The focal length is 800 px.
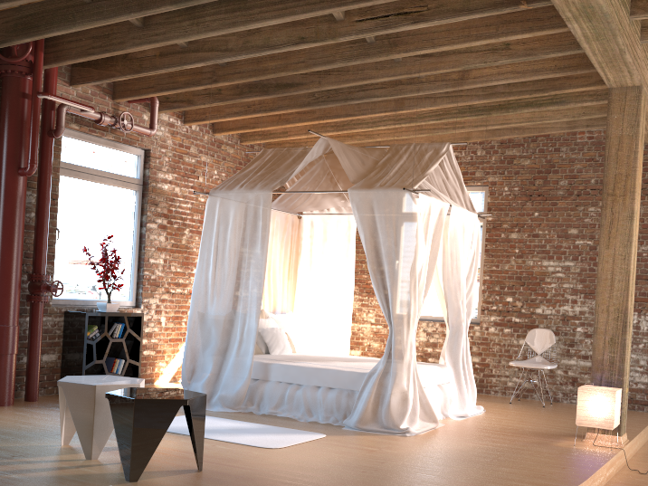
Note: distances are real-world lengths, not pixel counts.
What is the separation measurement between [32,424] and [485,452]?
11.8 feet

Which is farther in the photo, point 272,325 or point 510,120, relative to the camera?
point 510,120

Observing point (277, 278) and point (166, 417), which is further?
point (277, 278)

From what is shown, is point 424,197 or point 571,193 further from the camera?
point 571,193

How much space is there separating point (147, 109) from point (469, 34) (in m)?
3.99

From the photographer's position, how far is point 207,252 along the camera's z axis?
310 inches

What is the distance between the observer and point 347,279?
923 centimetres

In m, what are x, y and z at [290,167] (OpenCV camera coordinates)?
(-0.34, -0.76, 8.17)

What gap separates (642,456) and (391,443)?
2550 mm

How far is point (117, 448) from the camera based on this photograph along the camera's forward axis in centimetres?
553

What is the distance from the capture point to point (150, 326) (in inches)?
363

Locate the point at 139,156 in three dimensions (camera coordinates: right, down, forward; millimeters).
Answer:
(-2084, -975, 9177)

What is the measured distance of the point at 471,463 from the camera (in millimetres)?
5621

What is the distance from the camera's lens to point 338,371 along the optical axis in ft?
23.6

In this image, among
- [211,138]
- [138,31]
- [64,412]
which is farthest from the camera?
[211,138]

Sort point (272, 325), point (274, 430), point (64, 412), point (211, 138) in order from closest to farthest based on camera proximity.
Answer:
point (64, 412)
point (274, 430)
point (272, 325)
point (211, 138)

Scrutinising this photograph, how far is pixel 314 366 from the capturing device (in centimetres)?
739

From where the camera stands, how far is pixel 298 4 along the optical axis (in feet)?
20.4

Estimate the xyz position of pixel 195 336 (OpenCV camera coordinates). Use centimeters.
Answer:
(-126, 92, 785)

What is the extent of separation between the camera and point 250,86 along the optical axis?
8.54 m

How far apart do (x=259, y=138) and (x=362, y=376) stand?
4.51m

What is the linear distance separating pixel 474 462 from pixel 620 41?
3239mm

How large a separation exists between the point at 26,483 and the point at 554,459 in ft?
12.3
